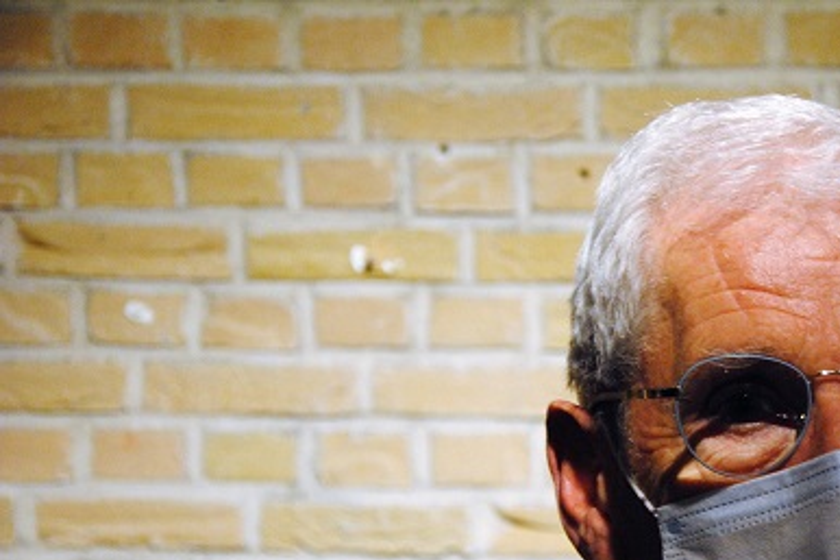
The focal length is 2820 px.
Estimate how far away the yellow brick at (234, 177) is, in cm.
287.9
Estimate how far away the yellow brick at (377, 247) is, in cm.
283.6
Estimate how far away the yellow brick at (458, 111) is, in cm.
279.9
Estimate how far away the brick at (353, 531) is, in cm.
287.0
